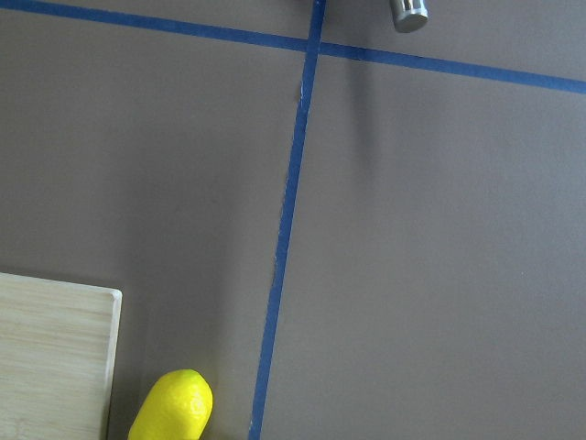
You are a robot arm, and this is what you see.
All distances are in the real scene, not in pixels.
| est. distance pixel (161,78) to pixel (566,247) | 37.9 cm. |
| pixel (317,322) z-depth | 36.9 cm. |
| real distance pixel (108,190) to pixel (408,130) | 26.3 cm. |
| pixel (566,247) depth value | 36.8 cm. |
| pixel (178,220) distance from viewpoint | 36.5 cm. |
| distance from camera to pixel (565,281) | 36.9 cm. |
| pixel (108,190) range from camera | 36.4 cm. |
